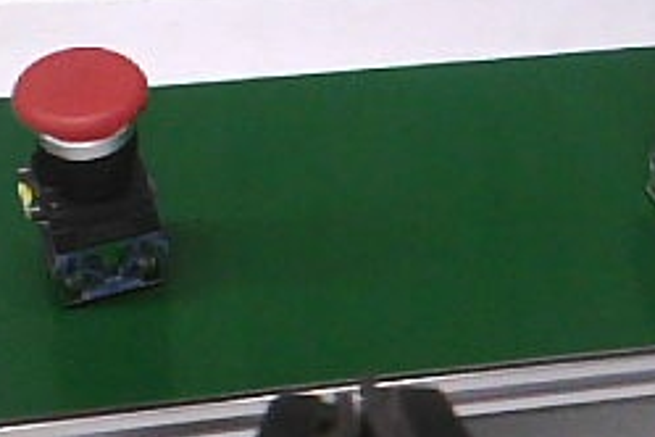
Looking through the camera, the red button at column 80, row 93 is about 14.3 inches away.
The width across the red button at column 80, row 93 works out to 1.4 inches.
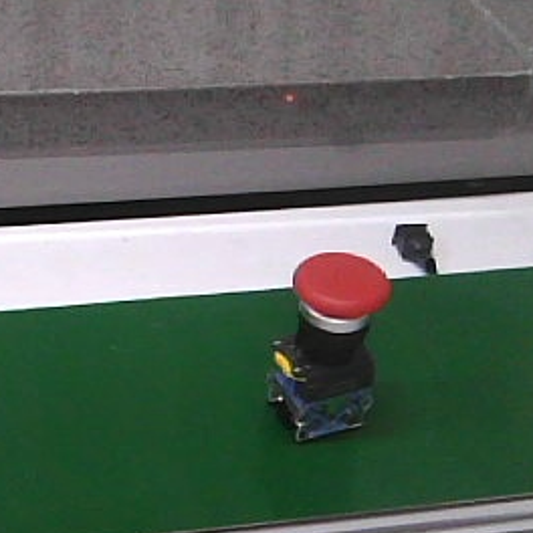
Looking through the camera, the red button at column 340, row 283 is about 15.0 inches away.
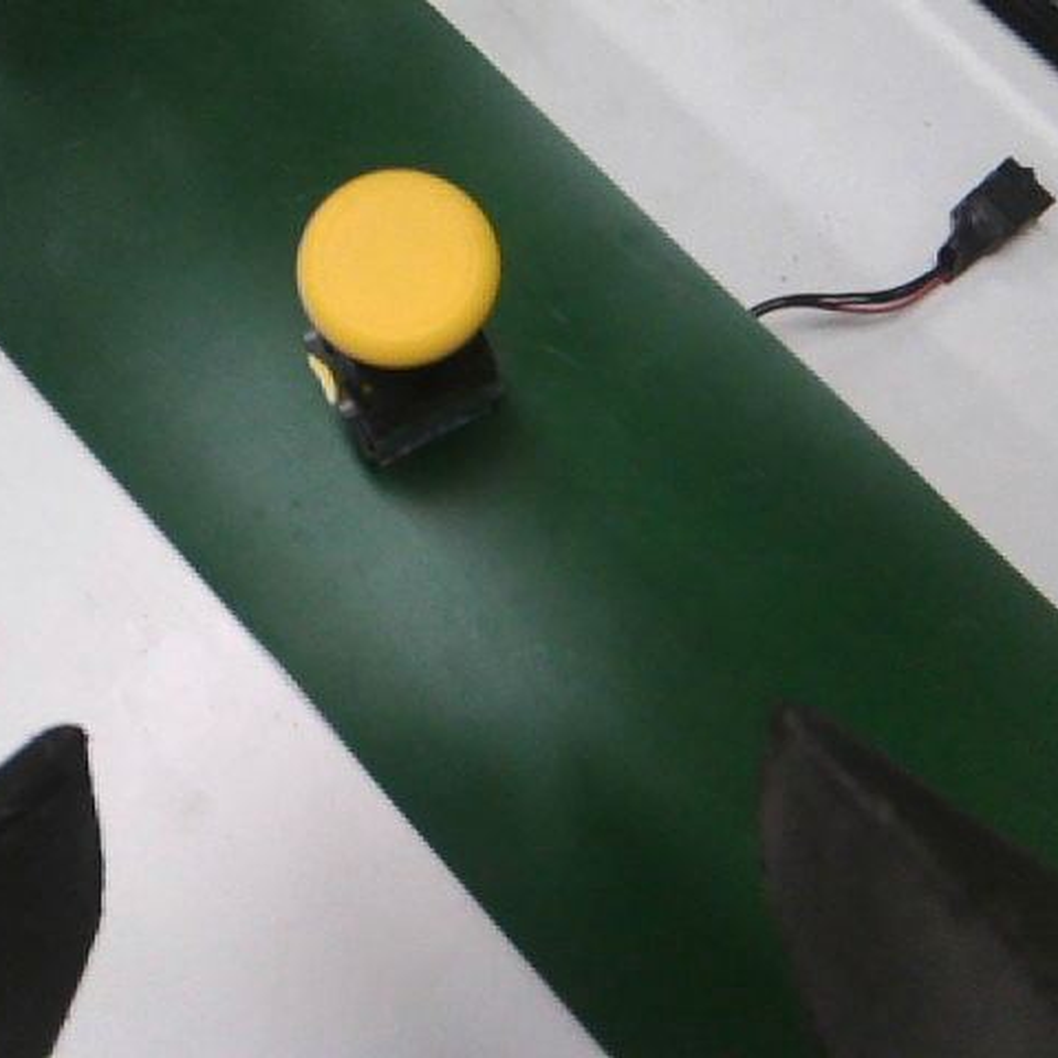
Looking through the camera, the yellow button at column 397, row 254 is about 8.2 inches away.
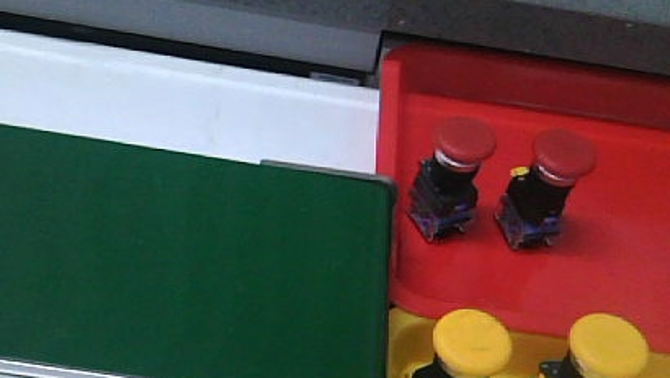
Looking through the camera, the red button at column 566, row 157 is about 18.4 inches away.
